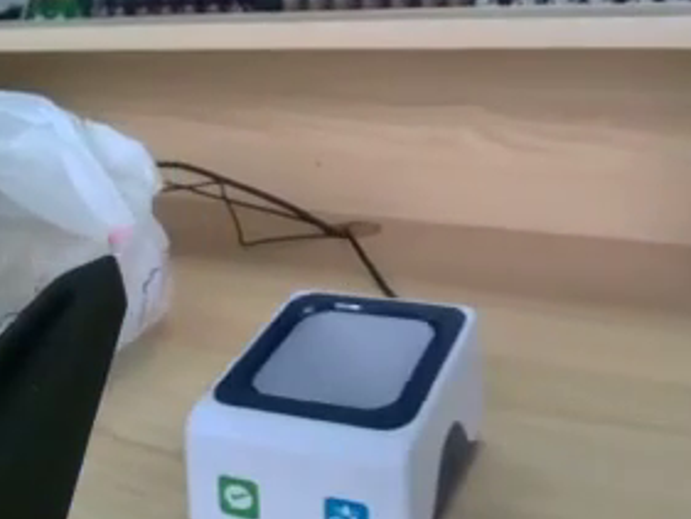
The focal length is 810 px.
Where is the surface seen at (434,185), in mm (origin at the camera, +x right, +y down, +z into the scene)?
(75, -60, 672)

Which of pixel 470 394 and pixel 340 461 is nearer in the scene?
pixel 340 461

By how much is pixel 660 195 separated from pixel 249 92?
1.149ft

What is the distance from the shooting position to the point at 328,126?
2.280 ft

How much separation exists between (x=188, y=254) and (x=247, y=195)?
0.112 metres

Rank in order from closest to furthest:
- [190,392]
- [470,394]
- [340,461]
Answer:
1. [340,461]
2. [470,394]
3. [190,392]

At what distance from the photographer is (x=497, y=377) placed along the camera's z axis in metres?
0.436

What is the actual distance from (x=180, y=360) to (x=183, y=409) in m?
0.062

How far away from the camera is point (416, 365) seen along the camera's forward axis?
0.326m

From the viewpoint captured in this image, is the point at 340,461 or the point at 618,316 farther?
the point at 618,316

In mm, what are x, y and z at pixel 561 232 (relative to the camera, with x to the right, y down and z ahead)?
(173, -21, 635)

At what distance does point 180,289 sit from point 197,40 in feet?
0.602

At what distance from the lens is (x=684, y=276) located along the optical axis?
0.550 m

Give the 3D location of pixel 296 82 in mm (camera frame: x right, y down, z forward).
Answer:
(-39, -147, 690)

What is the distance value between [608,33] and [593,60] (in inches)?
3.81

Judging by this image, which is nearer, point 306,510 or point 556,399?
point 306,510

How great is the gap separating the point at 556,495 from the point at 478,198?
356 millimetres

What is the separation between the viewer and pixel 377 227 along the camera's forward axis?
26.95 inches

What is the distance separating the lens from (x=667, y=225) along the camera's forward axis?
0.596m

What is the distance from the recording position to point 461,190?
663 millimetres

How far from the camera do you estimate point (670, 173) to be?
1.911 ft

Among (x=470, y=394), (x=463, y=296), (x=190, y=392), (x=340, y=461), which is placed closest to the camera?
(x=340, y=461)

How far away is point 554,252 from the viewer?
605 millimetres
